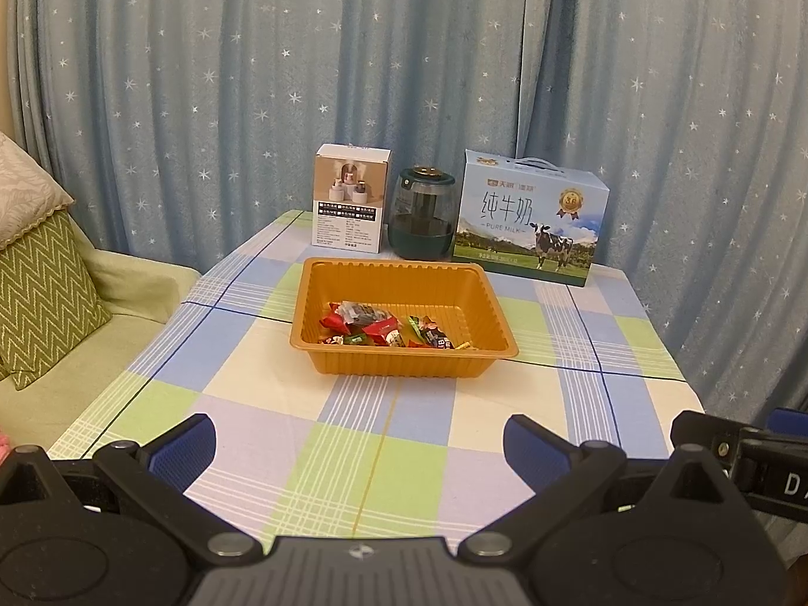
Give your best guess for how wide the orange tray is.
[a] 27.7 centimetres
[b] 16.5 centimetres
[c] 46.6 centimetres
[a]
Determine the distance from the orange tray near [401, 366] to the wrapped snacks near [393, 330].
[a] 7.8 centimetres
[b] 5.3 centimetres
[b]
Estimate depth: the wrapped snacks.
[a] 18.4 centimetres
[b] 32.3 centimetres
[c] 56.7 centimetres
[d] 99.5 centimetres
[c]
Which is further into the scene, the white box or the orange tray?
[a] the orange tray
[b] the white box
[b]
